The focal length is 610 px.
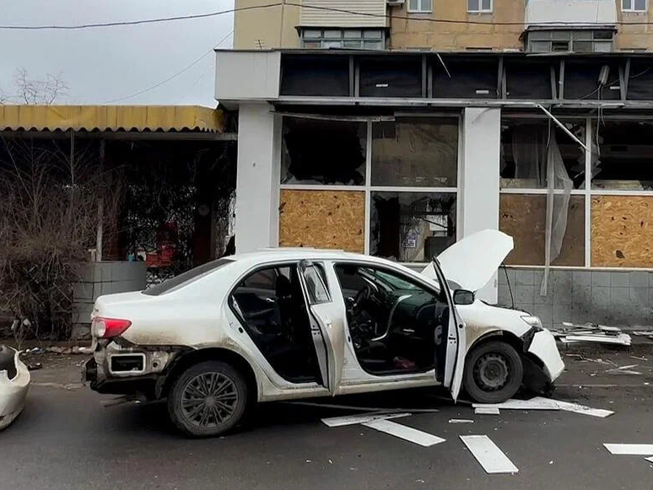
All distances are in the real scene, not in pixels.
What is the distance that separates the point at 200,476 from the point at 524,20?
27681mm

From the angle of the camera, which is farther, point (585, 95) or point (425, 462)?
point (585, 95)

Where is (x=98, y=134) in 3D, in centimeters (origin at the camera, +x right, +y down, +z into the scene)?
(-393, -192, 1082)

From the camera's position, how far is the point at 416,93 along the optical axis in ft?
35.7

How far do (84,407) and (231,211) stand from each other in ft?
24.7

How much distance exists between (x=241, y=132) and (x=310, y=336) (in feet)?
21.2

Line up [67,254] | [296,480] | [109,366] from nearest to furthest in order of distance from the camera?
[296,480]
[109,366]
[67,254]

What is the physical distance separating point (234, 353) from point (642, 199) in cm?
890

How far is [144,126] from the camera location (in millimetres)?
10400

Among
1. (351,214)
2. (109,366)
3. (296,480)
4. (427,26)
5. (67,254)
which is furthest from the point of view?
(427,26)

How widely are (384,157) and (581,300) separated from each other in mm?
4498

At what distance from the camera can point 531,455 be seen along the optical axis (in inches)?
181

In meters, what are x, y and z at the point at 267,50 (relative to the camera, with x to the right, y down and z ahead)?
(-1.04, -3.47, 10.82)

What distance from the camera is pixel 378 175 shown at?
11598 millimetres

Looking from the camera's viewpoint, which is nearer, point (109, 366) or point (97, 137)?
point (109, 366)

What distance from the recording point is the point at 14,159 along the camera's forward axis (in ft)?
37.1

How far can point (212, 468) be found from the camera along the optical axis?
4462 millimetres

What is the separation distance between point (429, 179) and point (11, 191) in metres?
7.37

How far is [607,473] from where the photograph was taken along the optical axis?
4.22 m

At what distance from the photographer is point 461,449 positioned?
4.74 meters

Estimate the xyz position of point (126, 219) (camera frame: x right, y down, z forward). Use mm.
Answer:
(-3918, -509, 12298)

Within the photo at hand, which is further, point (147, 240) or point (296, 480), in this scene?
point (147, 240)

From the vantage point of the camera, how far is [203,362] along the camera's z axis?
516 cm
